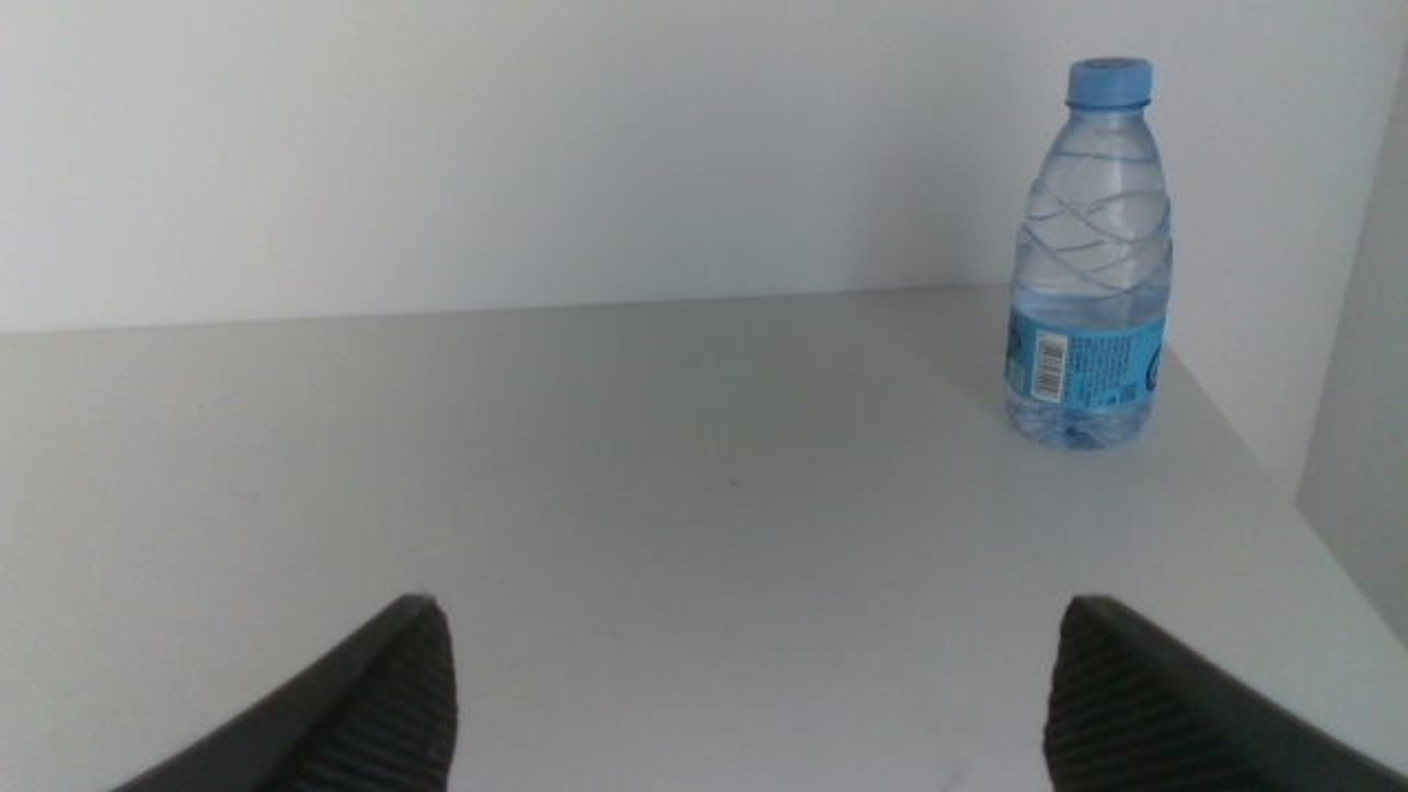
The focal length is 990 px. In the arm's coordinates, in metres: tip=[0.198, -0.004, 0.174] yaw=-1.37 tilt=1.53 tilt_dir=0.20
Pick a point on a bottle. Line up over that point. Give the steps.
Bottle: at (1092, 262)
Going straight down, the gripper lands: below the image
Gap right in the image: about 0.148 m
Gap up in the image: about 0.302 m
Image right, in the arm's axes = (cos(yaw), sin(yaw)) = (cos(-1.37), sin(-1.37)) = (0.199, -0.980)
Image up, in the arm's axes = (-sin(yaw), cos(yaw)) = (0.980, 0.199)
Move = gap right * image right + gap up * image up = 0.148 * (0.199, -0.980) + 0.302 * (0.980, 0.199) = (0.325, -0.085) m
Goal = tip + move = (0.198, -0.004) + (0.325, -0.085) = (0.523, -0.089) m
Length of the move = sqrt(0.325^2 + (-0.085)^2) = 0.336 m
Already lined up (within 0.02 m)? 0.336 >= 0.02, so no
